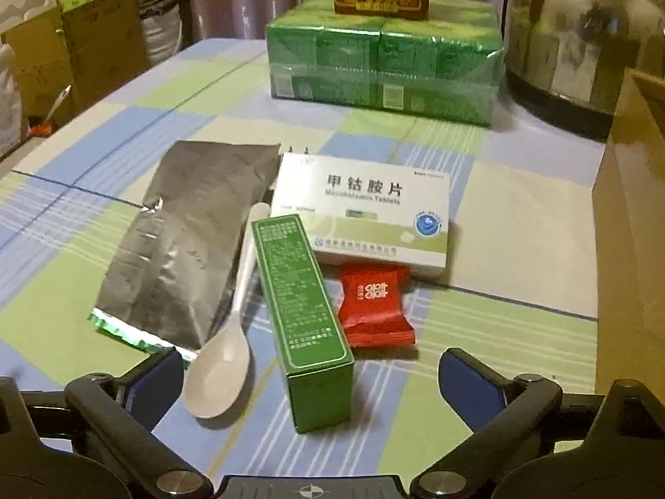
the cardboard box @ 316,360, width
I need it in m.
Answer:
0.029
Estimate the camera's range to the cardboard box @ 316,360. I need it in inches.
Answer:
7.4
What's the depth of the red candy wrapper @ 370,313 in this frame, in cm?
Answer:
25.3
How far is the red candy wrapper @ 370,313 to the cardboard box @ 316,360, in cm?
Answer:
7.4
